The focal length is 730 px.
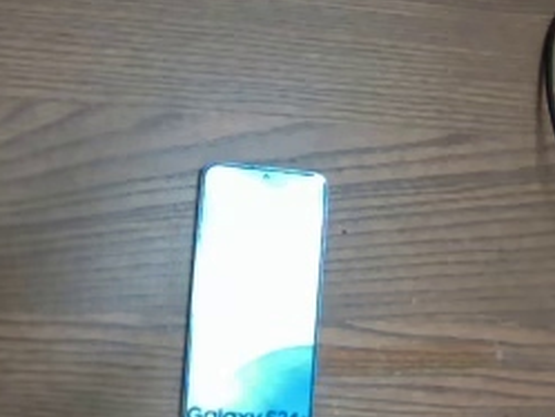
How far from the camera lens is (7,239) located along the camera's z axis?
0.392 metres

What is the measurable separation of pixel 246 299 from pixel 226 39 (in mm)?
155

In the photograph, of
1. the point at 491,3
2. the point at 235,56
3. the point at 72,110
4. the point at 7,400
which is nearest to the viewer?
the point at 7,400

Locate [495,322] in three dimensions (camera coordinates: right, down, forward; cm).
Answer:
(13.6, 7.2, 45.9)

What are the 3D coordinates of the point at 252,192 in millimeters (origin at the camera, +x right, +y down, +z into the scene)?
(-15, -9, 422)

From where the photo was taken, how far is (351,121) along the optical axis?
45.2 cm

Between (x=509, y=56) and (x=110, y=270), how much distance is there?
0.289 meters

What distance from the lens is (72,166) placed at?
0.406 metres

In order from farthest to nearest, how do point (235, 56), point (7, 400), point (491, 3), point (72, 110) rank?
point (491, 3) > point (235, 56) > point (72, 110) > point (7, 400)

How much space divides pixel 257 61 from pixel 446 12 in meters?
0.130

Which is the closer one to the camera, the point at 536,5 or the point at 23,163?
the point at 23,163

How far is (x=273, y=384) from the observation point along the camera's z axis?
16.18 inches

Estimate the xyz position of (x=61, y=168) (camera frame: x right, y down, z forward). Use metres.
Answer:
(-0.122, -0.022, 0.404)

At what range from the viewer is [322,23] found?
455 mm

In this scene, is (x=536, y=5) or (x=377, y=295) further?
(x=536, y=5)

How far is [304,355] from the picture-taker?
0.418 meters

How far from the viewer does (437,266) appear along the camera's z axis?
0.454 m

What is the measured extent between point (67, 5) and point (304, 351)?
241 mm

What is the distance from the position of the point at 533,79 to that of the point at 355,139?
131 mm

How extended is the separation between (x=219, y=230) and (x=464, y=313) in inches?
6.43

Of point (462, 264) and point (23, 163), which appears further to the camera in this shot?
point (462, 264)

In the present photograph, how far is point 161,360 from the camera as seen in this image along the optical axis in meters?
0.405

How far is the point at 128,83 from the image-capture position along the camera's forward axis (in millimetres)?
420
